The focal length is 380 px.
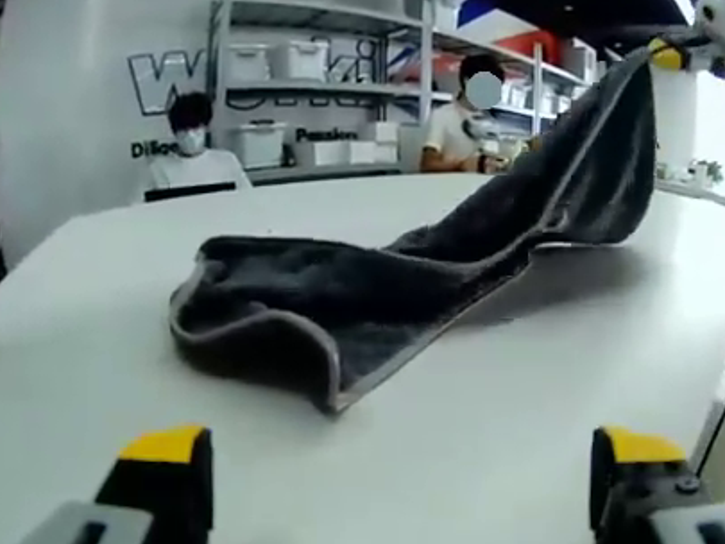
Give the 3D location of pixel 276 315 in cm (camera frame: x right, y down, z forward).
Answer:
(-5.2, 2.6, 22.4)

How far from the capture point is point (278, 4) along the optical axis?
2265 mm

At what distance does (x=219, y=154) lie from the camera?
6.213 ft

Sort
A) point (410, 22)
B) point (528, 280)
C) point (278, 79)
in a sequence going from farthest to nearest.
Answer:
point (410, 22)
point (278, 79)
point (528, 280)

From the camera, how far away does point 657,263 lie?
1.443 feet

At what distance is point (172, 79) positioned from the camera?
2685 millimetres

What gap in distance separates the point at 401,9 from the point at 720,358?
4422 millimetres

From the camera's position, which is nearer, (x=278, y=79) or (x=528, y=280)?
(x=528, y=280)

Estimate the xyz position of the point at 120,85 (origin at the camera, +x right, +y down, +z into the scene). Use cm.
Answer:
(-212.7, -152.1, 241.2)

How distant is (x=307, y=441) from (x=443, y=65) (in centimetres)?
429.6

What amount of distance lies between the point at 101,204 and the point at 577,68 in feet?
20.786

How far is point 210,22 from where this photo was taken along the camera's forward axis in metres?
2.620

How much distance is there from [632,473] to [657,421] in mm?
163

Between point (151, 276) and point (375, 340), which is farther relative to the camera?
point (151, 276)

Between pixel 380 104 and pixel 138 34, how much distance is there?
2588 mm

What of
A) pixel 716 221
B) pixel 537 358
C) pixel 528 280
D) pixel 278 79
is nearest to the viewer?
pixel 537 358

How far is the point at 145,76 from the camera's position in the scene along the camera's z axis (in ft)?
8.260

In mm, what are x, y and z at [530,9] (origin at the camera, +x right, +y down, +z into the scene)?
(2241, -3758, 3988)

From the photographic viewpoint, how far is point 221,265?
32.7cm

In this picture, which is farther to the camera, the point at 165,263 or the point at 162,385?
the point at 165,263

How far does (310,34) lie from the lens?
2955 mm

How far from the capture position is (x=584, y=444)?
16.5 centimetres

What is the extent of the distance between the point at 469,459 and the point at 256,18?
131.62 inches
